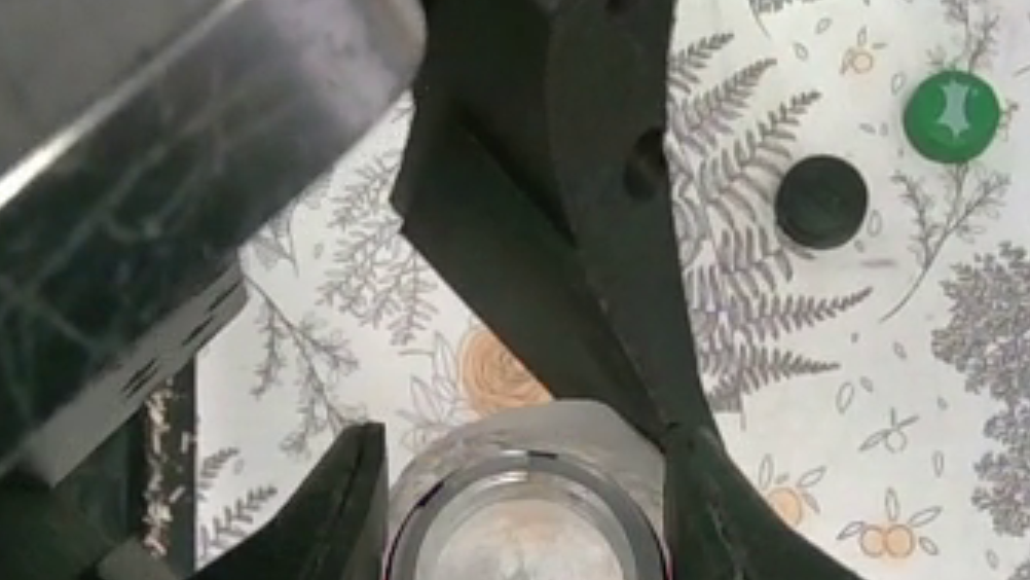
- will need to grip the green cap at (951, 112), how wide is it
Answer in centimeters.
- The green cap at (951, 112) is approximately 3.1cm in width.
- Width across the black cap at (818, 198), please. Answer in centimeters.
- Width-wise, the black cap at (818, 198) comes in at 3.0cm.
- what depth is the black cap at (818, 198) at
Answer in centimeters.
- The distance between the lens and the black cap at (818, 198) is 39.9cm.
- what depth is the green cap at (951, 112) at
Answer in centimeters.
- The distance from the camera to the green cap at (951, 112) is 39.7cm.
